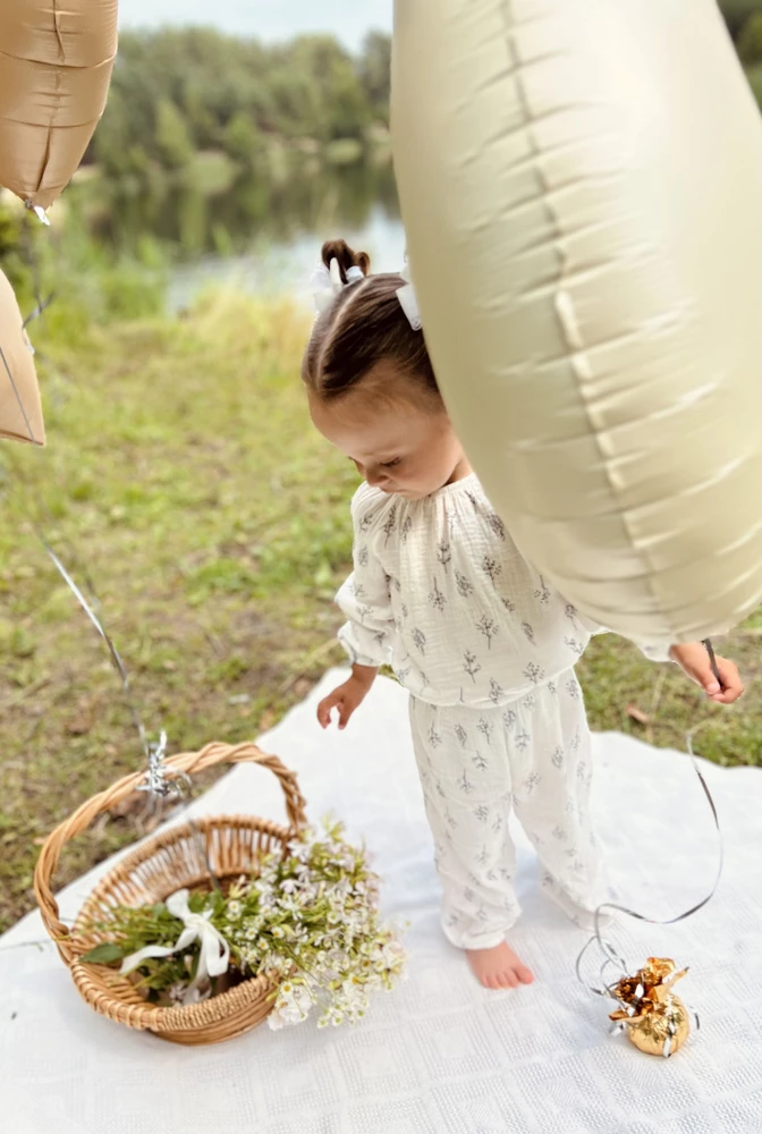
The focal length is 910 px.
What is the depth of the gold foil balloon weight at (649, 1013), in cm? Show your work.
Opposite edges: (653, 956), (653, 1056)
True span ≈ 13.3 cm
Span in the image = 1056 − 956 = 100 px
Depth = focal length × true span ÷ span in the image = 910 × 13.3 ÷ 100 = 121.0 cm
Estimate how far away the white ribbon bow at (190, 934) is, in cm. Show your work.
Opposite edges: (186, 889), (122, 975)
True span ≈ 15.5 cm
Span in the image = √((186 − 122)² + (975 − 889)²) = 107 px
Depth = focal length × true span ÷ span in the image = 910 × 15.5 ÷ 107 = 131.8 cm
